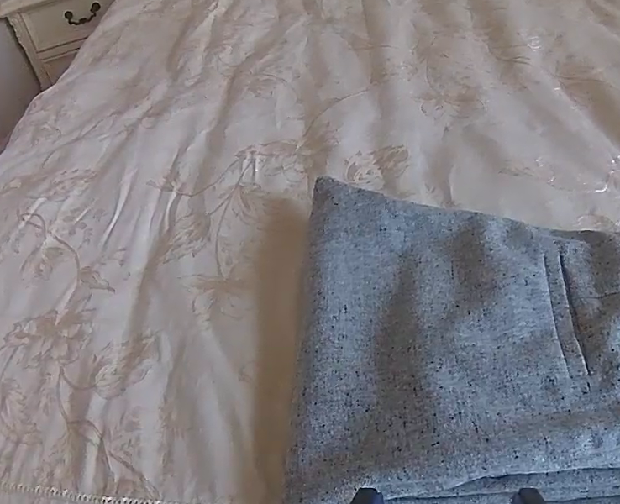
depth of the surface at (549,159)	0.52 m
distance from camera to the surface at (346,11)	0.82 m
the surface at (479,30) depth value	0.71 m
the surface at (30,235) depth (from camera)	0.62 m
